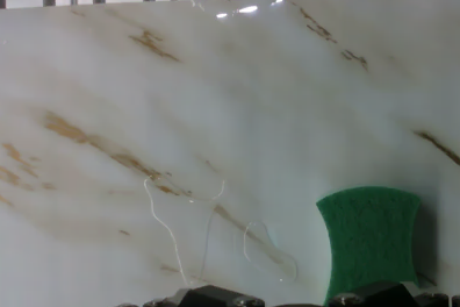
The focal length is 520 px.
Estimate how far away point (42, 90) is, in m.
0.422
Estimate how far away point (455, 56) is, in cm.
42.7
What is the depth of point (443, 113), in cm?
42.7
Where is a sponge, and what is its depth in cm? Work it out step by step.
Pixel: (367, 214)
Edges: (330, 245), (411, 237)
Span in the image = sqrt((411 - 330)**2 + (245 - 237)**2) = 81 px
Real span ~ 6.1 cm
Depth = focal length * real span / span in the image = 520 * 6.1 / 81 = 39.2 cm
